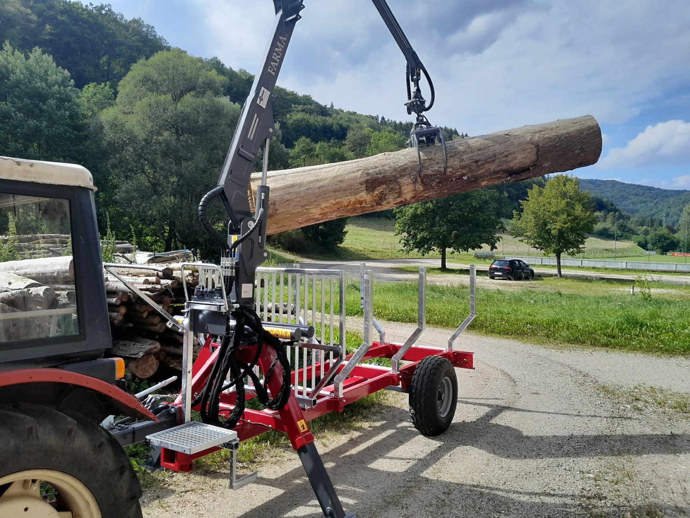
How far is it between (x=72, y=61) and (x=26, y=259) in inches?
3098

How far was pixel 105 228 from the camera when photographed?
3412cm

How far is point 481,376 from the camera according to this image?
8.64 metres

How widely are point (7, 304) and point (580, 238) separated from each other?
40.6 metres

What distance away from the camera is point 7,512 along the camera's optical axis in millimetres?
2143

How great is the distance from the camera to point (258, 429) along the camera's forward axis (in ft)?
13.5

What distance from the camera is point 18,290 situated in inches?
93.7

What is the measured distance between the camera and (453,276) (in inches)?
1469

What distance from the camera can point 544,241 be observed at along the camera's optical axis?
39.0 meters

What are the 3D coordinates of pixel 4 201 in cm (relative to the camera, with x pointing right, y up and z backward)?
(-155, 26, -234)

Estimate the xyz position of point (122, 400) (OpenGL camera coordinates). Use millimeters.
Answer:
(-1126, -715, -2609)

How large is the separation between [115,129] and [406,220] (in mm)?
23744

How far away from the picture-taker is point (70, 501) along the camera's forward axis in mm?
2314

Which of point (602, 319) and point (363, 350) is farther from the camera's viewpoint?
point (602, 319)

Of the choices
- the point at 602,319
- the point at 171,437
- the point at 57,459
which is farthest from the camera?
the point at 602,319

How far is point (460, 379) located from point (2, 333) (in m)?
7.32

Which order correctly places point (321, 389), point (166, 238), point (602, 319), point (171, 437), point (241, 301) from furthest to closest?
point (166, 238)
point (602, 319)
point (321, 389)
point (241, 301)
point (171, 437)

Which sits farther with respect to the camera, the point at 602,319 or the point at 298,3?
the point at 602,319

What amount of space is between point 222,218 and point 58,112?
1330 centimetres

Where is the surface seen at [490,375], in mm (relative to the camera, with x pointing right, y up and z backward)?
(2458, -1964, -8672)

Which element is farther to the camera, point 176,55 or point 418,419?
point 176,55

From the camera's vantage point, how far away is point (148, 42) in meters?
79.4

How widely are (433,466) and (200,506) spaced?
7.23ft
